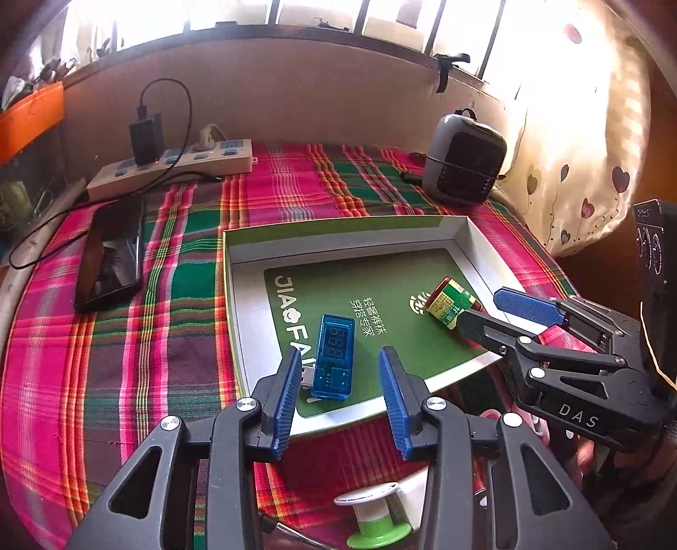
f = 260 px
(1) With an aperture of 4 centimetres, is the gripper too narrow for the blue USB meter?
Solution: No
(2) To get to the power strip in this view, which way must the blue USB meter slide, left or right?
Solution: Left
(3) does moving the power strip to the blue USB meter mean bringing it closer to the camera or farther from the camera?
Solution: Closer
